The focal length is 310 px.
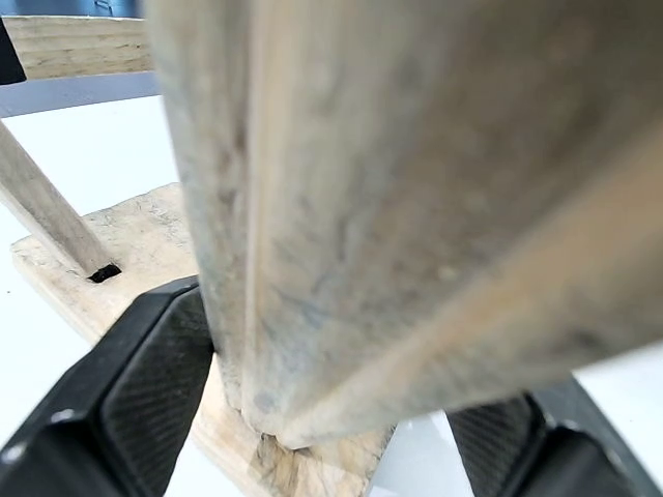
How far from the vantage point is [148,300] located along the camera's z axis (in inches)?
2.86

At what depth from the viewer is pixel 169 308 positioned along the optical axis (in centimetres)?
7.0

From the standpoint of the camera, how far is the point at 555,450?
0.084 meters

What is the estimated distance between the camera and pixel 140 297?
0.075 meters

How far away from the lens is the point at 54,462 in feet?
0.204
